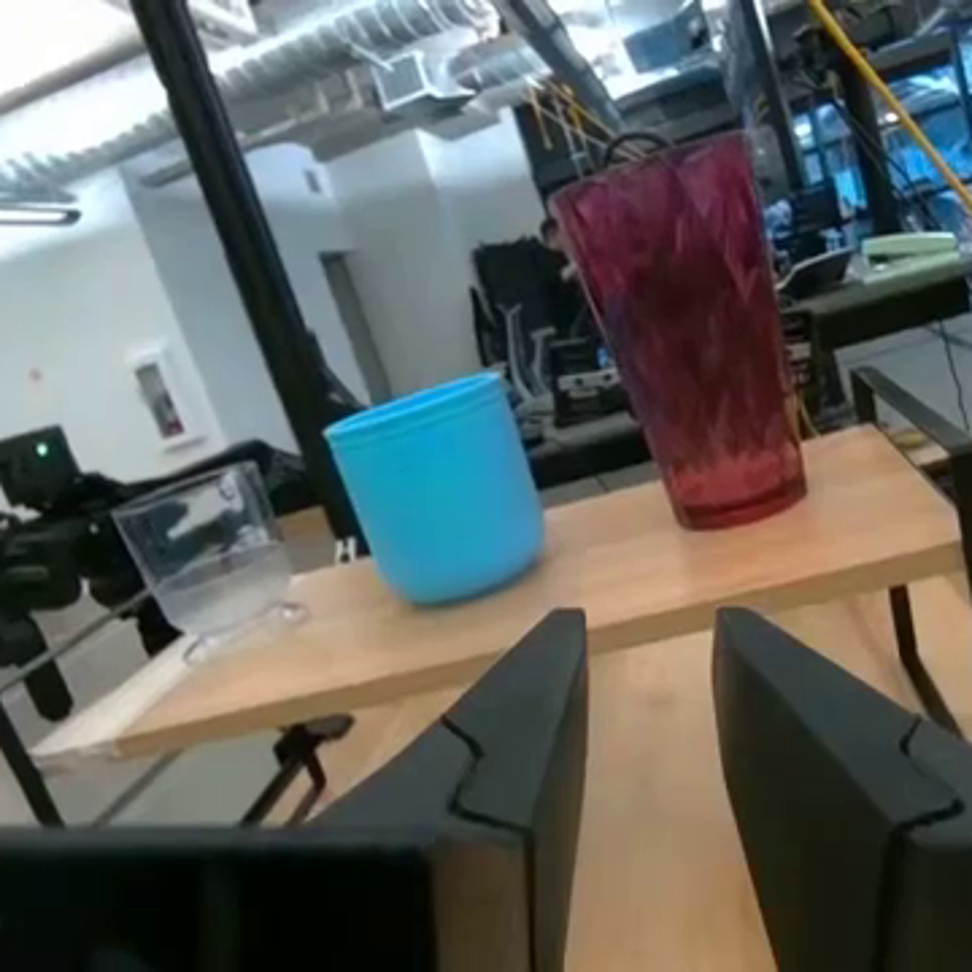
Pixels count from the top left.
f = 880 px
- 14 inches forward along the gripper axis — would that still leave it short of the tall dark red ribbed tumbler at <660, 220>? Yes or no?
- no
